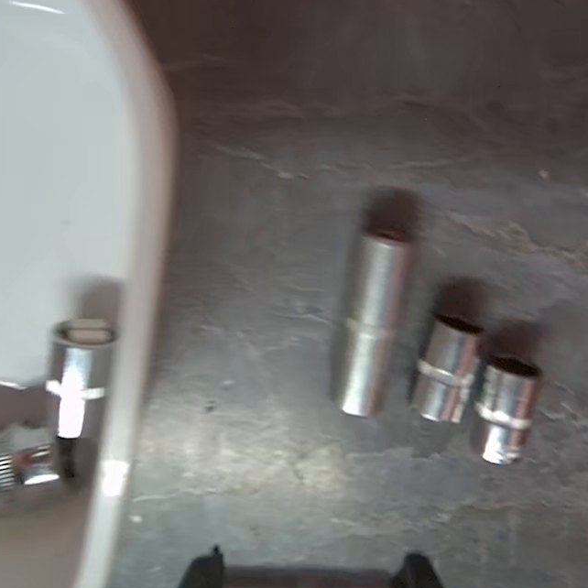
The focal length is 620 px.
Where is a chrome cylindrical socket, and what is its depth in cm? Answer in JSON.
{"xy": [509, 375], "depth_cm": 17.0}
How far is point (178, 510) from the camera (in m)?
0.20
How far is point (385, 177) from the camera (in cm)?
17.4
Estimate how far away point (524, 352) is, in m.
0.18
